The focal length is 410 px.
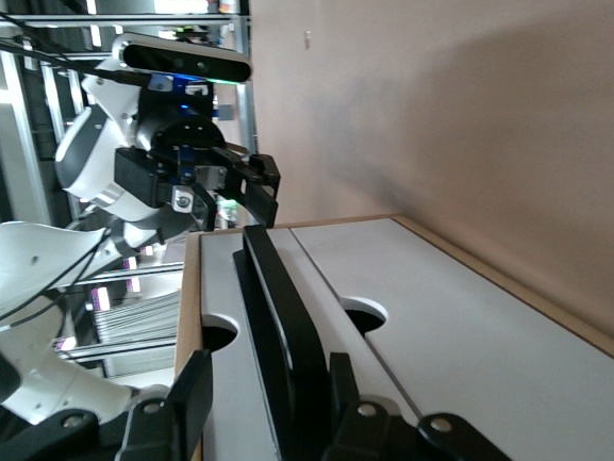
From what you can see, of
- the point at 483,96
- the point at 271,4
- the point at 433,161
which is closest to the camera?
the point at 483,96

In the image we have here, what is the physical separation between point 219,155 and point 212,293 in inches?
6.77

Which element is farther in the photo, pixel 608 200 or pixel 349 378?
pixel 608 200

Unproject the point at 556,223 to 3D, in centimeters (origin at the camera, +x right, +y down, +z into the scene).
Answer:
(13.6, -0.4, 22.6)

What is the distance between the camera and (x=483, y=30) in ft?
0.860

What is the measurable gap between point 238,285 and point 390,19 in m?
0.289

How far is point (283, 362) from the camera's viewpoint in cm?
17.9

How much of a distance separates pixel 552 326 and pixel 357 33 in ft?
1.234

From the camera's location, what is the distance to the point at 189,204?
37.5cm

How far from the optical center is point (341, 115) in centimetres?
54.2

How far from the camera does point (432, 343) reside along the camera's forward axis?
0.199 metres

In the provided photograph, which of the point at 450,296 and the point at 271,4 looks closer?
the point at 450,296

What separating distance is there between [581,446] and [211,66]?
1.148 feet

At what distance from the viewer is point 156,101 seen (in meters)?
0.376

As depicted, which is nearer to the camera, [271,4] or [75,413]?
[75,413]

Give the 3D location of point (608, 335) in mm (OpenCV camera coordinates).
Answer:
(143, 50, 198)

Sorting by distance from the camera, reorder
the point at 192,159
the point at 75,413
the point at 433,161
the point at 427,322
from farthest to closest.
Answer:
the point at 192,159 → the point at 433,161 → the point at 427,322 → the point at 75,413

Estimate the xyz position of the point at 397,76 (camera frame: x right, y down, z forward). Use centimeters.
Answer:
(8.4, -14.3, 38.1)

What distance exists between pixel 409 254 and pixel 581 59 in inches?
6.14

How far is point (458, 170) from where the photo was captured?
0.307 metres

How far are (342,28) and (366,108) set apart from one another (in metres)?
0.123

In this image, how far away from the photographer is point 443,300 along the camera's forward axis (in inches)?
9.21

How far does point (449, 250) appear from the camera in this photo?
308mm
